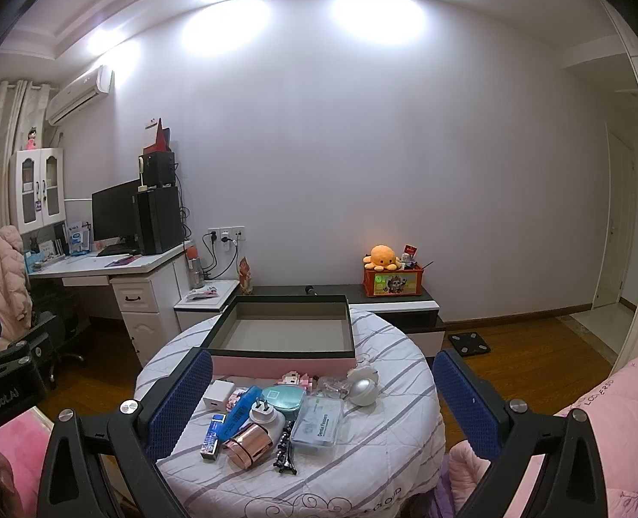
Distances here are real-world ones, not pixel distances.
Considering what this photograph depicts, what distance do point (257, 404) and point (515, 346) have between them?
192.4 cm

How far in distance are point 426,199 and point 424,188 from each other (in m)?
0.07

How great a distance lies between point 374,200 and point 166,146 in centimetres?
131.3

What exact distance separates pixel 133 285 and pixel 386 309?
133.8 centimetres

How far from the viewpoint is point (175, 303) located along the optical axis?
134.1cm

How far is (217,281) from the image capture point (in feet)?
5.36

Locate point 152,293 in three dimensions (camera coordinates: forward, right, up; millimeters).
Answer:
(1138, -842, -161)

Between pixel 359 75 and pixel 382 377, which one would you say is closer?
pixel 382 377

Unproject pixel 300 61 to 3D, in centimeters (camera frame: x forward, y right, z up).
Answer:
(132.6, -12.0, 124.7)

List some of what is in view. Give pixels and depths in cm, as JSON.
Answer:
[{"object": "round quilt-covered table", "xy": [369, 467], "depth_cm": 25.0}, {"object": "pink box", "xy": [283, 332], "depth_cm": 57.6}]

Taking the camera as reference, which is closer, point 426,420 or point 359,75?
point 426,420

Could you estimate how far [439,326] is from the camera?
1.34 meters

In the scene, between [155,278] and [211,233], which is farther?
[211,233]

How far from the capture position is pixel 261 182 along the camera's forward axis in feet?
5.01

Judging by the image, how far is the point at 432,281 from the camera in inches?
66.21

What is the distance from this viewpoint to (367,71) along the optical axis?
1339 mm

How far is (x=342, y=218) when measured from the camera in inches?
62.34

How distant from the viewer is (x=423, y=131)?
1.43m
